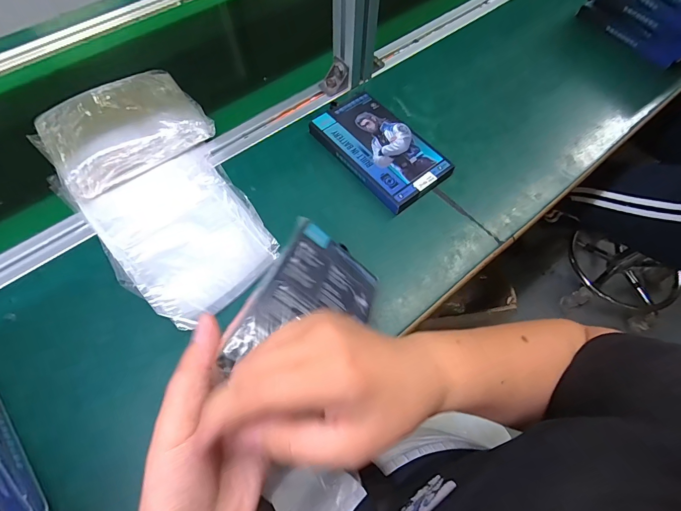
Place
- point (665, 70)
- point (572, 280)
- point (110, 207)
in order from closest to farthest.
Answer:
point (110, 207), point (665, 70), point (572, 280)

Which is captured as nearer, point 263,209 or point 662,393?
point 662,393

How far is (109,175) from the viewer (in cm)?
39.9

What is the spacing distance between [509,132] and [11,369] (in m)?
0.616

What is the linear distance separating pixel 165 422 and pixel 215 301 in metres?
0.182

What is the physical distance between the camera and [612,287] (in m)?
1.128

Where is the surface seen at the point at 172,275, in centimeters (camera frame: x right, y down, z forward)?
(-17.2, 2.0, 36.2)

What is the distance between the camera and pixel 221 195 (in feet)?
1.345

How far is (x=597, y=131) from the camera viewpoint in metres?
0.483

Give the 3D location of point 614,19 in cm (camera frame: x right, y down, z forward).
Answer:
(42.9, -36.9, 55.4)

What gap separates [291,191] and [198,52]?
1.875ft

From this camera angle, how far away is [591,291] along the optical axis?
41.22 inches

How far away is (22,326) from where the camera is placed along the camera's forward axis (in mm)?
348

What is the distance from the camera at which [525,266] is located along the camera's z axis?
1246mm

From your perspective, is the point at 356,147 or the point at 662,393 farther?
the point at 356,147

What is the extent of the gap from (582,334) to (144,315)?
388 millimetres

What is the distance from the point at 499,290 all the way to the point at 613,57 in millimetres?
463

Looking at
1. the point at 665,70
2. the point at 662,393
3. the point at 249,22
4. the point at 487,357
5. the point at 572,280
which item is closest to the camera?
the point at 662,393

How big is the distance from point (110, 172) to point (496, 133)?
0.478 meters

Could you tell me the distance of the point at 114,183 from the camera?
41.0 cm

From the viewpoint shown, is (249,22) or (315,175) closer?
(315,175)

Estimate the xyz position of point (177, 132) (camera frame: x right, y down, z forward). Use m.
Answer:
(-0.191, -0.145, 0.416)

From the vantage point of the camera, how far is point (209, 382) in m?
0.185
